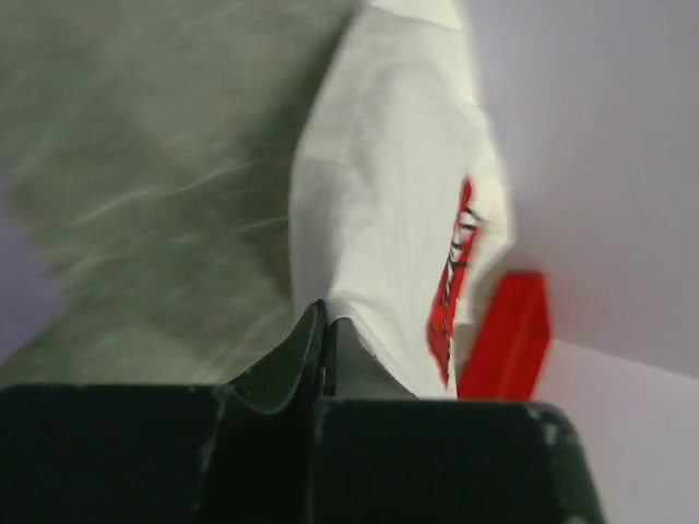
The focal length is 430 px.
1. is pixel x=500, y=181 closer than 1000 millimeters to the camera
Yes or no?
Yes.
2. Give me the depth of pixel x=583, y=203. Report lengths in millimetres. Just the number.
598
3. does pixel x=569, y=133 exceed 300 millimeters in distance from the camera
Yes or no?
Yes.
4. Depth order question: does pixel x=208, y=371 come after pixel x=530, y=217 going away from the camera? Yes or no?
No.
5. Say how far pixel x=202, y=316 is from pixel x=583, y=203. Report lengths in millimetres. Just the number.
542
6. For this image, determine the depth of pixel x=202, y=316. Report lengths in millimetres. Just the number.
296
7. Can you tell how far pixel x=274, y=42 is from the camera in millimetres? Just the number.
300
